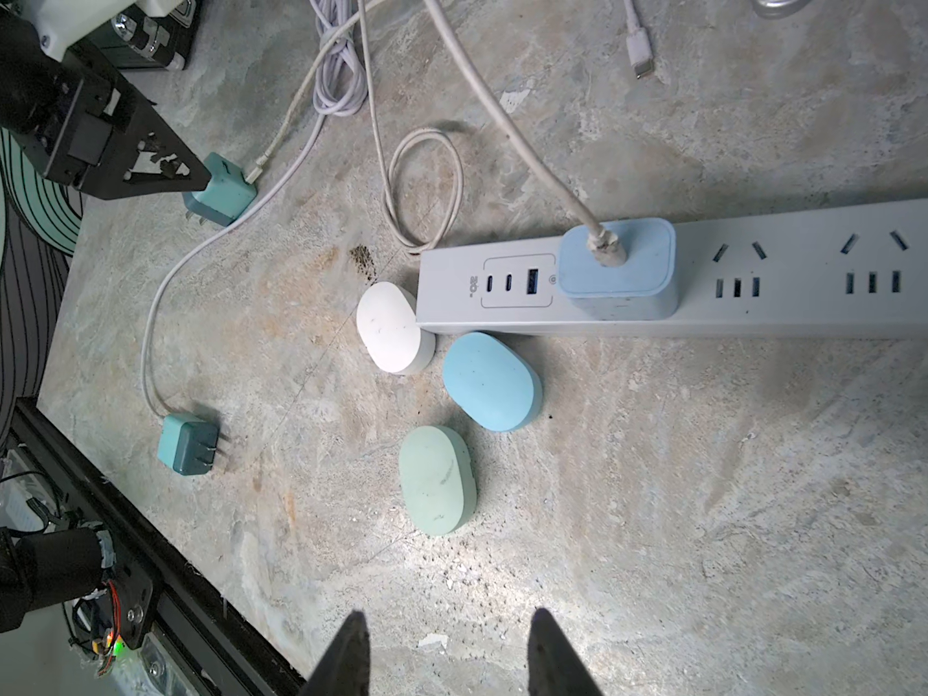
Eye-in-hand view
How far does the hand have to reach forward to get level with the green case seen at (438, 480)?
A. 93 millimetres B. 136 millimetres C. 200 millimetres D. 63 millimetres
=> B
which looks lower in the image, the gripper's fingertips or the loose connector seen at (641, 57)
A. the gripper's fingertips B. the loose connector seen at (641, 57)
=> A
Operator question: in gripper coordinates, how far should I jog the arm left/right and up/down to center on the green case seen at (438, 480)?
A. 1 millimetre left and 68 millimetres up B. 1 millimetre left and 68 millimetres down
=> B
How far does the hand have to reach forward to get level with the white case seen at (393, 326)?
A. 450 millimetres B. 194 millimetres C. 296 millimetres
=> B
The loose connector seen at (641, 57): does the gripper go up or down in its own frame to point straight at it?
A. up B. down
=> A
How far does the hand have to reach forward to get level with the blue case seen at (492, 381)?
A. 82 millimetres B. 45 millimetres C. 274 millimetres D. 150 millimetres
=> D
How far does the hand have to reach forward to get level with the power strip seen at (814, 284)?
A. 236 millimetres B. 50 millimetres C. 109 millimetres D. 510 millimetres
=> C
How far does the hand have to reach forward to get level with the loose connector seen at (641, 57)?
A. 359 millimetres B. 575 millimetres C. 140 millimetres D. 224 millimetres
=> D
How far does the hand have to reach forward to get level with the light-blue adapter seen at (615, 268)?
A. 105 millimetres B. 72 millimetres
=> A
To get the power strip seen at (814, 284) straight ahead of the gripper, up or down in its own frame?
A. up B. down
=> A
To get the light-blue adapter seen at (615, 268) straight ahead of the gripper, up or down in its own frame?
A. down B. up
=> B
